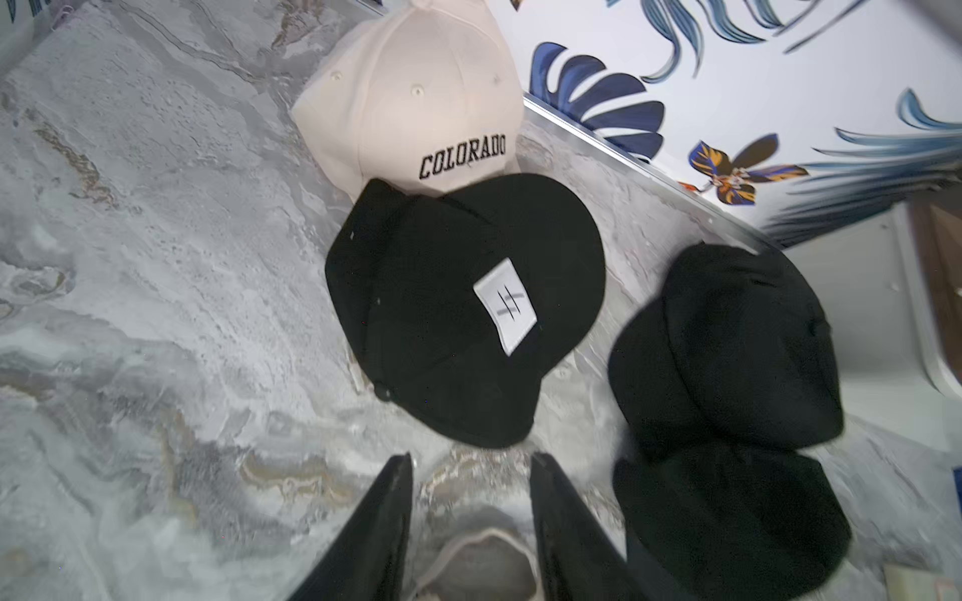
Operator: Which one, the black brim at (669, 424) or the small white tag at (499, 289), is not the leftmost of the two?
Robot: The black brim.
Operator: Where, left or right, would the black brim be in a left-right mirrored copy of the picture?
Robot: Left.
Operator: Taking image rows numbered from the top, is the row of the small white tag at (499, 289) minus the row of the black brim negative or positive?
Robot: Negative.
